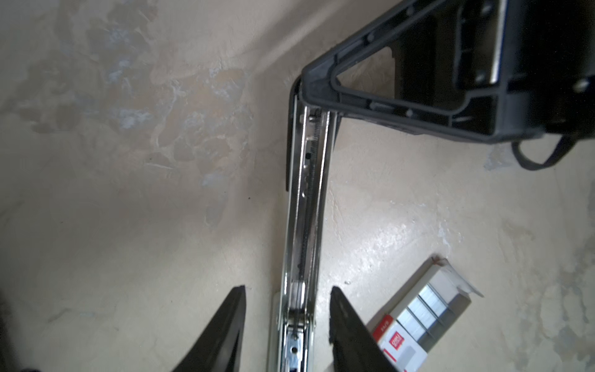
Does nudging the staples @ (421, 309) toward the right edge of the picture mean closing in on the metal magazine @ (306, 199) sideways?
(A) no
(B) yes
A
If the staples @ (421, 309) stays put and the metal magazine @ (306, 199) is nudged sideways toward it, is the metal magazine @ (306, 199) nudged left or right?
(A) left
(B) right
B
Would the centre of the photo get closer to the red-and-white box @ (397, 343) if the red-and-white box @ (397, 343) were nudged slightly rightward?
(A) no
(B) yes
A
